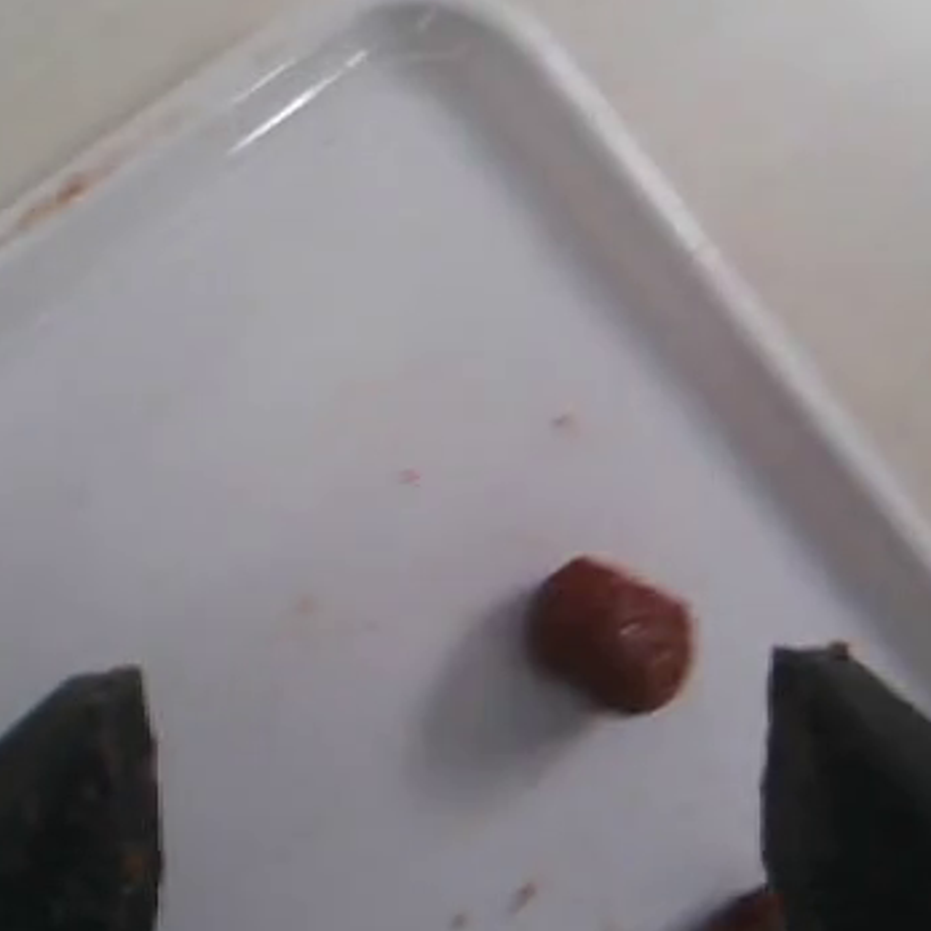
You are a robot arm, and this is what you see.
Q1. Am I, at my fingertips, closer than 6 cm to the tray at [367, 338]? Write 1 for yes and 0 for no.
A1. 0

